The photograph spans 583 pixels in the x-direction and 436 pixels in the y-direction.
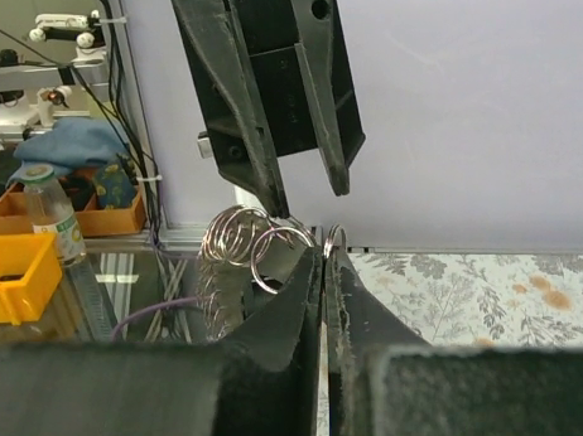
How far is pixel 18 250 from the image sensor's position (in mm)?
793

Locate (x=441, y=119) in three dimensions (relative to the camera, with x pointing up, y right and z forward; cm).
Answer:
(15.9, 24.0, 77.1)

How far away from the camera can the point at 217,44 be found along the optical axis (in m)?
0.192

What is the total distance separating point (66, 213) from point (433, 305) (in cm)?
58.9

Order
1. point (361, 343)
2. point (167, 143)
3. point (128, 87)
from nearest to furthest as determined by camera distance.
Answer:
point (361, 343) < point (128, 87) < point (167, 143)

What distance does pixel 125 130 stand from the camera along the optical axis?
812 millimetres

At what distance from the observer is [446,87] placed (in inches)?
29.23

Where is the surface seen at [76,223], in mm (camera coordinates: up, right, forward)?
(-9, -349, 831)

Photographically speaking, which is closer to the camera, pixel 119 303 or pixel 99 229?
pixel 119 303

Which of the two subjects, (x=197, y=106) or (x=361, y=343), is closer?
(x=361, y=343)

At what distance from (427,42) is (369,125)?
15.7cm

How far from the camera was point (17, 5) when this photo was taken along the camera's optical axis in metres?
2.237

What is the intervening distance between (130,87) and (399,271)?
0.513m

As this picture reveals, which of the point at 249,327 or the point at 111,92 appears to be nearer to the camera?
the point at 249,327

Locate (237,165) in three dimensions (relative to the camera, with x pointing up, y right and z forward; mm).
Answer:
(24, -24, 228)

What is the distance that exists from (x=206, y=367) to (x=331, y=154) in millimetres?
147

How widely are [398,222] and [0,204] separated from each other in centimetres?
72.2

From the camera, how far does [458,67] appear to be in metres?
0.723

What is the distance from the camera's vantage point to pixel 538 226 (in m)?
0.860

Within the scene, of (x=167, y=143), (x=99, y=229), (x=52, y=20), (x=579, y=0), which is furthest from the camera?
(x=52, y=20)

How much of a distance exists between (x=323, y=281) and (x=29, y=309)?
2.370 ft

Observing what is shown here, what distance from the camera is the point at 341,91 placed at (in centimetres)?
22.2

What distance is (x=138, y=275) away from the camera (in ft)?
2.704
